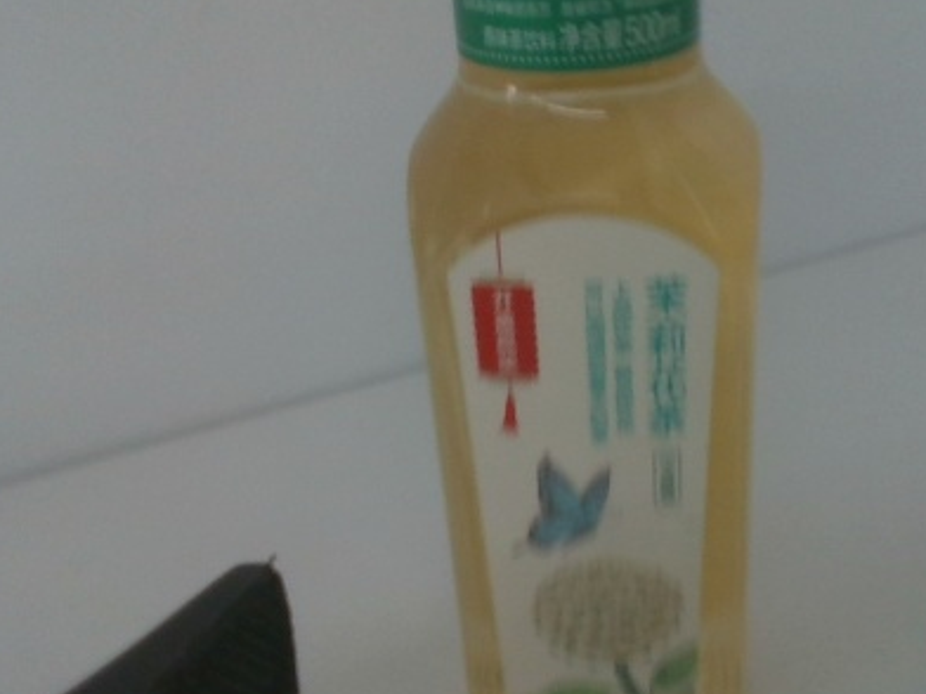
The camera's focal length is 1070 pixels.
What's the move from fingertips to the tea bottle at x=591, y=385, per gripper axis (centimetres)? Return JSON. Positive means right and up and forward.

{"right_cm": -0.2, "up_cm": 0.2, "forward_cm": 6.4}

